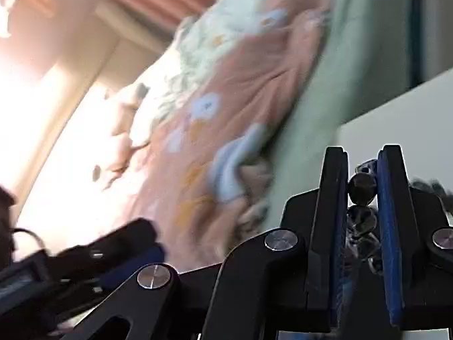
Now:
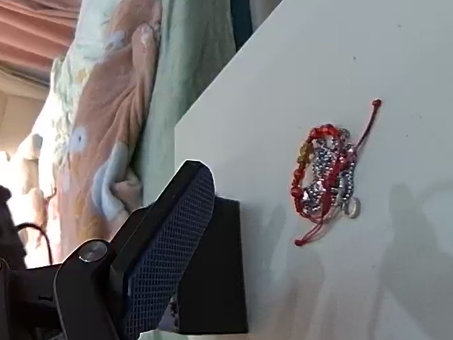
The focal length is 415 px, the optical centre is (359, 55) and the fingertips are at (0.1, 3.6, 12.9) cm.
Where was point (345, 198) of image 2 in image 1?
out of view
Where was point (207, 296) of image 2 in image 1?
[366, 329]
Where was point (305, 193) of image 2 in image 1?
out of view
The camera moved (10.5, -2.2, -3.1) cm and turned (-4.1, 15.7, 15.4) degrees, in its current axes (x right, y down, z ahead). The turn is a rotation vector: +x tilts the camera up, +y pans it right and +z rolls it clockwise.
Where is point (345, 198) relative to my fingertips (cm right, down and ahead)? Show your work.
Same point in image 1: out of view, so can't triangulate
Estimated depth: about 24.1 cm
Right of the camera: about -0.8 cm
Down from the camera: about 8.7 cm
From the fingertips = (right, down, depth) - fingertips = (-0.8, 8.7, 24.1) - (0.1, 3.6, 12.9) = (-0.9, 5.1, 11.2) cm
Between the fingers? no
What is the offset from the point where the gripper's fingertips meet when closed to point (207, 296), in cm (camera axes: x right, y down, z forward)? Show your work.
Same point in image 1: (366, 329)
Lens distortion: too large to triangulate
Estimated depth: about 25.9 cm
Right of the camera: about -11.5 cm
Down from the camera: about 18.2 cm
From the fingertips = (right, down, depth) - fingertips = (-11.5, 18.2, 25.9) - (0.1, 3.6, 12.9) = (-11.6, 14.6, 13.0) cm
Between the fingers? no
